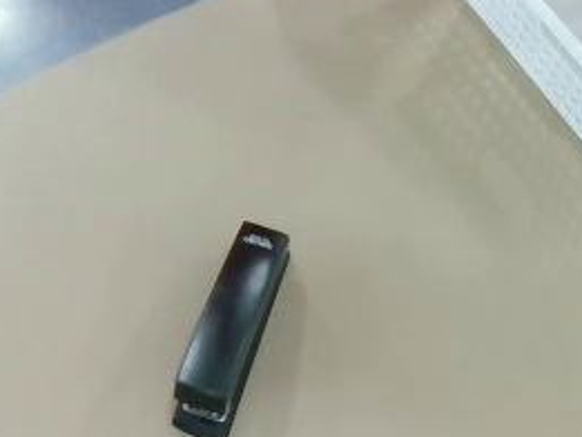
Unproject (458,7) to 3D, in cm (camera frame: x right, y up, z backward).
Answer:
(12.2, 15.9, -58.4)

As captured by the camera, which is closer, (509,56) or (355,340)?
(355,340)

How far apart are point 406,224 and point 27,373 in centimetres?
24.9

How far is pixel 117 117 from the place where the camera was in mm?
526

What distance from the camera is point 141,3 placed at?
171.3cm

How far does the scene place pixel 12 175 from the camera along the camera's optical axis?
50.4cm

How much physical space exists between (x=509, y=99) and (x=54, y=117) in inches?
12.32

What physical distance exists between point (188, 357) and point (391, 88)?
0.811 ft

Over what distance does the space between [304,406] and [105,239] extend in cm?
15.7

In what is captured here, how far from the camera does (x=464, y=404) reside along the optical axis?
0.455 metres

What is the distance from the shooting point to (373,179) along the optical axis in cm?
51.7

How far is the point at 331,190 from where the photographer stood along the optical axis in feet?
1.677

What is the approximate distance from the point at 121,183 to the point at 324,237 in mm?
133

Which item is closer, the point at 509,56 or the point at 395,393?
the point at 395,393

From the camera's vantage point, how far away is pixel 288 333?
47.0 centimetres

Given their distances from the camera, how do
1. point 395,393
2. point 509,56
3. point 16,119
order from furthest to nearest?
point 509,56 → point 16,119 → point 395,393

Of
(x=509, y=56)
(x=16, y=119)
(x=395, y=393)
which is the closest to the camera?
(x=395, y=393)

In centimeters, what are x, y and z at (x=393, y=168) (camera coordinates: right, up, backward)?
(6.6, 3.3, -52.1)

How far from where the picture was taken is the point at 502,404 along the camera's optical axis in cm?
45.6

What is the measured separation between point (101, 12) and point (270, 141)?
4.276 ft

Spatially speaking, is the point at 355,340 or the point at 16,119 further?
the point at 16,119

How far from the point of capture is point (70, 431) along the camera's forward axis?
438 mm

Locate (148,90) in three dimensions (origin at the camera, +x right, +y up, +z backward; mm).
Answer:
(-97, 85, -536)
